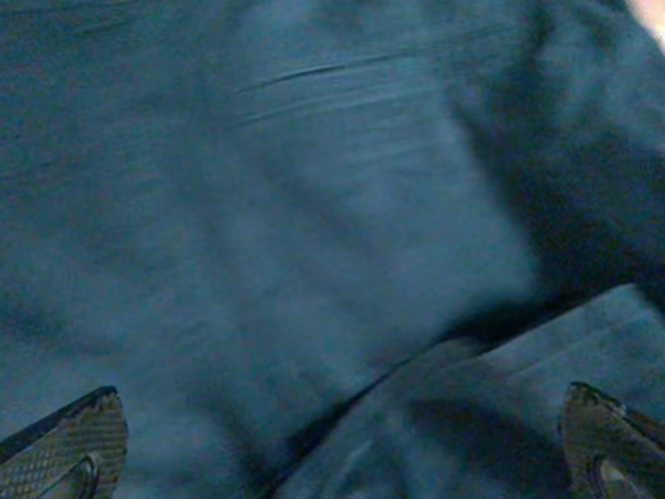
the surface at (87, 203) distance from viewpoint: 21cm
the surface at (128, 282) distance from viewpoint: 22cm
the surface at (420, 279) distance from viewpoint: 24cm
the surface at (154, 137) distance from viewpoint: 21cm
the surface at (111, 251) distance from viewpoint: 21cm
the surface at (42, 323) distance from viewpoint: 21cm
